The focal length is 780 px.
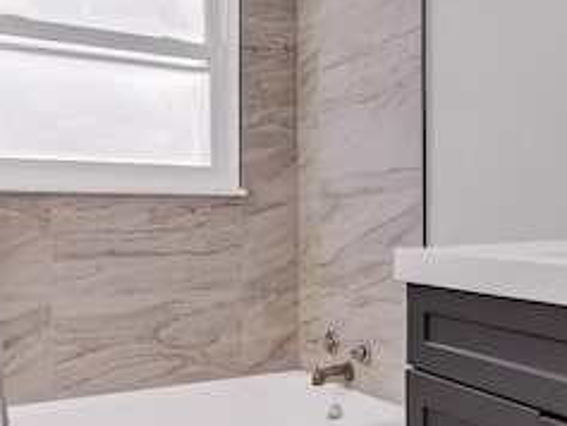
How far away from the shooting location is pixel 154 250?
2805 mm

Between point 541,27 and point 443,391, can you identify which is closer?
point 443,391

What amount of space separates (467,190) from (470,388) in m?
1.04

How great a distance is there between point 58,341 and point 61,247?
301 mm

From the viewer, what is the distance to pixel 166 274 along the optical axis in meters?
2.82

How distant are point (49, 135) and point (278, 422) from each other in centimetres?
124

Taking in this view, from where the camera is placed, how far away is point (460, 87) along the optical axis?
6.94 feet

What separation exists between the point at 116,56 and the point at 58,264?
71 cm

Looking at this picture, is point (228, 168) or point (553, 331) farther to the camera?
point (228, 168)

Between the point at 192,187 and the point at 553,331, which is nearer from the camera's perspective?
the point at 553,331

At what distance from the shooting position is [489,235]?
6.60 feet

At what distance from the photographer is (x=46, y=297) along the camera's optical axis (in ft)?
8.76

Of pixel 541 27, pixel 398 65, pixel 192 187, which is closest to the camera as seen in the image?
pixel 541 27

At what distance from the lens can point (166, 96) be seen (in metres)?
2.88

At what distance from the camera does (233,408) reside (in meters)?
2.83

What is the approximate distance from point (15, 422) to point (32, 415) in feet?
0.19

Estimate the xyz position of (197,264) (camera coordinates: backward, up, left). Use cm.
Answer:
(-287, -18, 29)

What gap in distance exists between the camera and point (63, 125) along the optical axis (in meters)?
2.73

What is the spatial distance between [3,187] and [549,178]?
1675 mm

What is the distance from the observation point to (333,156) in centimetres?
278

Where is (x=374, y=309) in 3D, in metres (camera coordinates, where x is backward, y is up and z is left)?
(-2.55, -0.32, -0.30)

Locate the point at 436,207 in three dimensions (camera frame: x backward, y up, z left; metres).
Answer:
(-2.24, 0.02, -0.45)

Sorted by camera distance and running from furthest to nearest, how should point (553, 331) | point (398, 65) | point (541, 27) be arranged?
point (398, 65)
point (541, 27)
point (553, 331)
